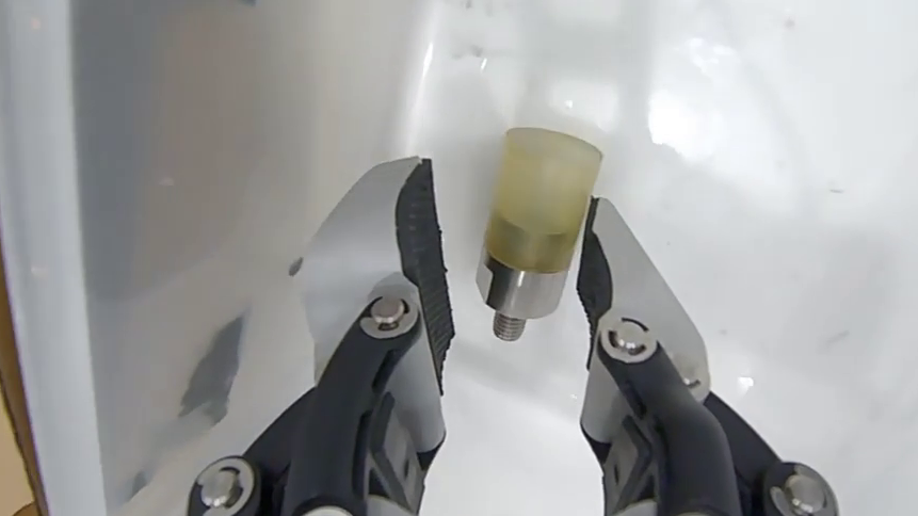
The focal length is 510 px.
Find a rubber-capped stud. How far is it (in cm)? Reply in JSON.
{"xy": [536, 236], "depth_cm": 12.6}
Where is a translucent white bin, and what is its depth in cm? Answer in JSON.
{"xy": [35, 172], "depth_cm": 6.4}
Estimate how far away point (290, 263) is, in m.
0.13
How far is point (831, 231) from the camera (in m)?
0.13
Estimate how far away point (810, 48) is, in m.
0.12
